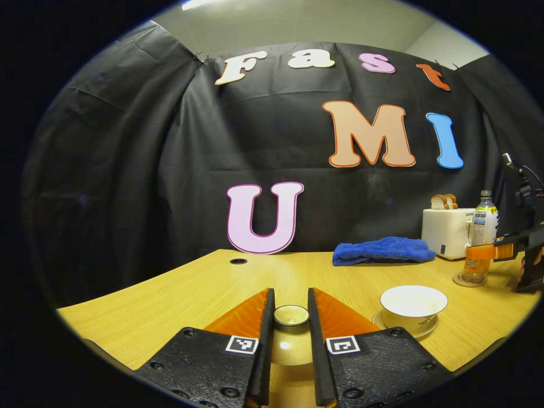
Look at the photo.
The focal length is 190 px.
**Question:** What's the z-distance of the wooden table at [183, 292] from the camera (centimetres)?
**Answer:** 29.3 centimetres

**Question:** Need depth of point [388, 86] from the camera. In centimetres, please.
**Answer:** 62.0 centimetres

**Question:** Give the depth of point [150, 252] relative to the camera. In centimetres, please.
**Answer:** 63.9 centimetres

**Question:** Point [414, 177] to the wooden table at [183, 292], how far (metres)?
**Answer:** 0.908 metres

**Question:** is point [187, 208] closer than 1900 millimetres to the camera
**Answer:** yes

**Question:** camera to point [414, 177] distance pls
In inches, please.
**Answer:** 24.2 inches

